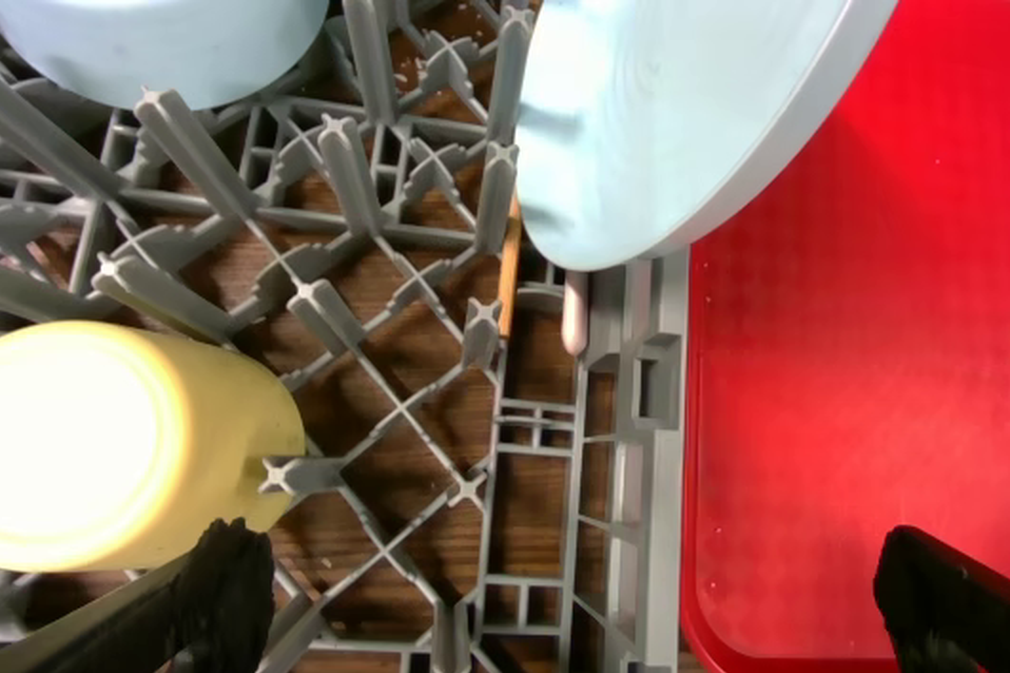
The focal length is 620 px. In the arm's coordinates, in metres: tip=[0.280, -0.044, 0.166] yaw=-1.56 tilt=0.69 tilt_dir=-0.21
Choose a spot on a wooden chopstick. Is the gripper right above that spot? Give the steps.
Wooden chopstick: pixel (508, 286)
Spot straight below the gripper: (498, 507)
Error right in the image ≈ -0.001 m
Error up in the image ≈ 0.087 m
Image right, in the arm's axes = (cos(yaw), sin(yaw)) = (cos(-1.56), sin(-1.56)) = (0.011, -1.000)
Image up, in the arm's axes = (-sin(yaw), cos(yaw)) = (1.000, 0.011)
Move = error right * image right + error up * image up = -0.001 * (0.011, -1.000) + 0.087 * (1.000, 0.011) = (0.087, 0.002) m
Goal = tip + move = (0.280, -0.044) + (0.087, 0.002) = (0.367, -0.042) m
Distance to move = sqrt(0.087^2 + 0.002^2) = 0.087 m
Lined up (within 0.02 m)? 0.087 >= 0.02, so no
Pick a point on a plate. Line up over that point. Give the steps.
Plate: pixel (687, 115)
Spot straight below the gripper: (498, 507)
Error right in the image ≈ 0.041 m
Error up in the image ≈ 0.114 m
Image right, in the arm's axes = (cos(yaw), sin(yaw)) = (cos(-1.56), sin(-1.56)) = (0.011, -1.000)
Image up, in the arm's axes = (-sin(yaw), cos(yaw)) = (1.000, 0.011)
Move = error right * image right + error up * image up = 0.041 * (0.011, -1.000) + 0.114 * (1.000, 0.011) = (0.114, -0.040) m
Goal = tip + move = (0.280, -0.044) + (0.114, -0.040) = (0.394, -0.084) m
Distance to move = sqrt(0.114^2 + (-0.040)^2) = 0.121 m
Already lined up (within 0.02 m)? 0.121 >= 0.02, so no
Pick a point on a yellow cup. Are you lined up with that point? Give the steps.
Yellow cup: pixel (97, 447)
Spot straight below the gripper: (498, 507)
Error right in the image ≈ -0.097 m
Error up in the image ≈ 0.017 m
Image right, in the arm's axes = (cos(yaw), sin(yaw)) = (cos(-1.56), sin(-1.56)) = (0.011, -1.000)
Image up, in the arm's axes = (-sin(yaw), cos(yaw)) = (1.000, 0.011)
Move = error right * image right + error up * image up = -0.097 * (0.011, -1.000) + 0.017 * (1.000, 0.011) = (0.016, 0.097) m
Goal = tip + move = (0.280, -0.044) + (0.016, 0.097) = (0.296, 0.053) m
Distance to move = sqrt(0.016^2 + 0.097^2) = 0.098 m
Lined up (within 0.02 m)? 0.098 >= 0.02, so no
